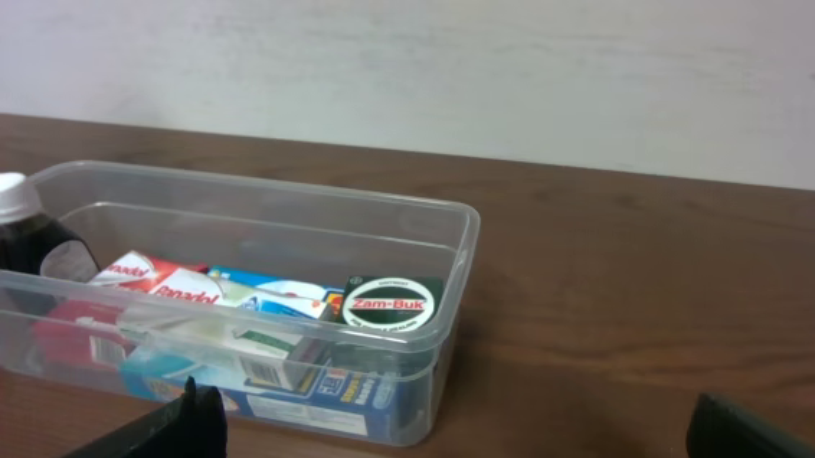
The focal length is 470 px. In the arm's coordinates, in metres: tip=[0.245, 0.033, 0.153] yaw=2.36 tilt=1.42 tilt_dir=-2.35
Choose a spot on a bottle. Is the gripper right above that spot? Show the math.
Bottle: at (43, 251)
Spot straight below the gripper: below the picture
Error right in the picture ≈ -0.272 m
Error up in the picture ≈ 0.193 m
Picture right, in the arm's axes = (cos(yaw), sin(yaw)) = (cos(2.36), sin(2.36)) = (-0.710, 0.704)
Picture up, in the arm's axes = (-sin(yaw), cos(yaw)) = (-0.704, -0.710)
Move = error right · picture right + error up · picture up = -0.272 · (-0.710, 0.704) + 0.193 · (-0.704, -0.710) = (0.057, -0.329) m
New position = tip + move = (0.245, 0.033) + (0.057, -0.329) = (0.302, -0.296) m
Distance to move = √(0.057² + (-0.329)²) = 0.334 m
Lined up (within 0.02 m)? 0.334 ≥ 0.02, so no
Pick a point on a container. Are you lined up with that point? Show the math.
Container: at (318, 235)
Spot straight below the gripper: below the picture
Error right in the picture ≈ -0.105 m
Error up in the picture ≈ 0.239 m
Picture right, in the arm's axes = (cos(yaw), sin(yaw)) = (cos(2.36), sin(2.36)) = (-0.710, 0.704)
Picture up, in the arm's axes = (-sin(yaw), cos(yaw)) = (-0.704, -0.710)
Move = error right · picture right + error up · picture up = -0.105 · (-0.710, 0.704) + 0.239 · (-0.704, -0.710) = (-0.094, -0.244) m
New position = tip + move = (0.245, 0.033) + (-0.094, -0.244) = (0.151, -0.211) m
Distance to move = √((-0.094)² + (-0.244)²) = 0.261 m
Lined up (within 0.02 m)? 0.261 ≥ 0.02, so no
